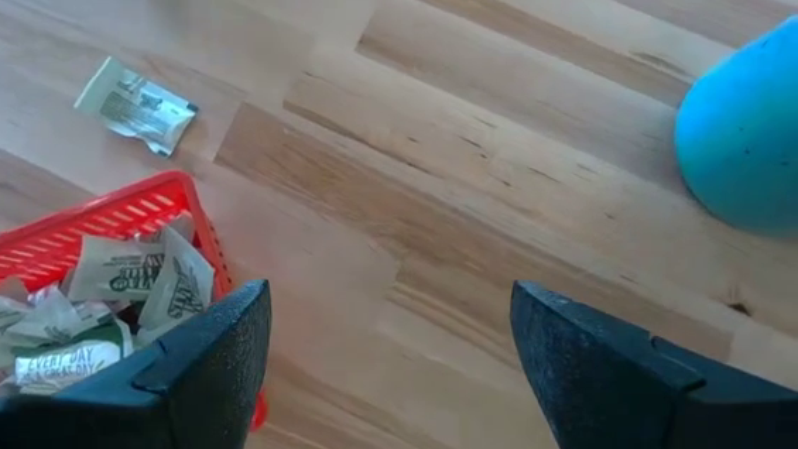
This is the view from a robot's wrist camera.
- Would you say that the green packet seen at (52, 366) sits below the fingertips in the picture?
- Yes.
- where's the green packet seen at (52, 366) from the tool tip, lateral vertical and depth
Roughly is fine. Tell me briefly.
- 6 in left, 3 in down and 3 in forward in the hand's frame.
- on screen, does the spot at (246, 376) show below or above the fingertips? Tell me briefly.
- In the shot, the spot at (246, 376) is below the fingertips.
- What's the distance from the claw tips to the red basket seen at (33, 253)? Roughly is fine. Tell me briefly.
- The fingertips are 8 in from the red basket seen at (33, 253).
